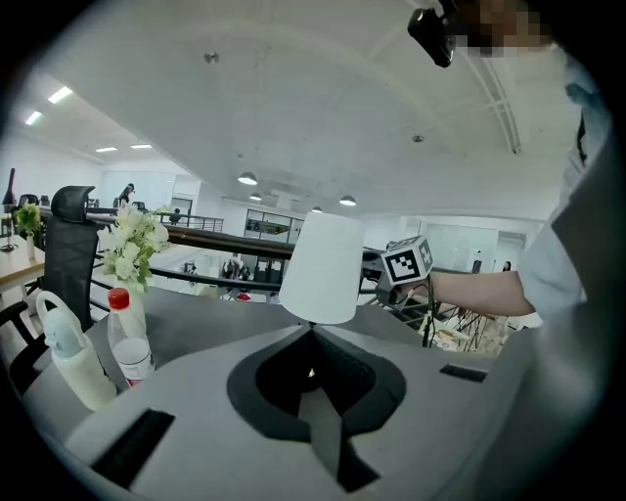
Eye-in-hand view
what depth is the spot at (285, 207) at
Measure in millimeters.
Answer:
Approx. 6438 mm.
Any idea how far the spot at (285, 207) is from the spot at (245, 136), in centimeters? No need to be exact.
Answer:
Approx. 364 cm.
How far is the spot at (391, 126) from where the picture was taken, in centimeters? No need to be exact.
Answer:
Approx. 218 cm.
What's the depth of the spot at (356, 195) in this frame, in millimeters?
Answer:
Approx. 5493 mm.
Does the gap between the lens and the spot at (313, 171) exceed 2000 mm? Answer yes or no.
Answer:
Yes.
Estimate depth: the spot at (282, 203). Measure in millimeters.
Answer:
Approx. 6321 mm.
